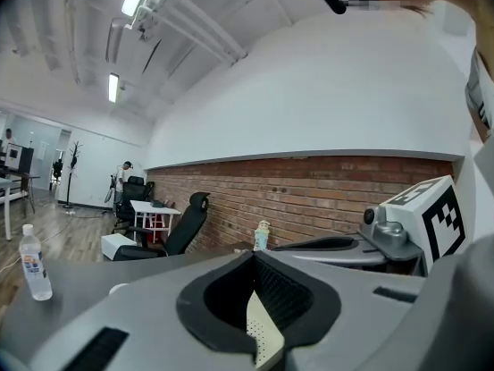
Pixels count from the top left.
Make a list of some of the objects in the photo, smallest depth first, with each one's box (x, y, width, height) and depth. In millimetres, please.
small cartoon bottle: [254, 220, 16, 31]; 834 mm
black office chair: [113, 192, 96, 69]; 1113 mm
white table: [130, 200, 51, 40]; 1459 mm
black office chair: [112, 176, 37, 57]; 2375 mm

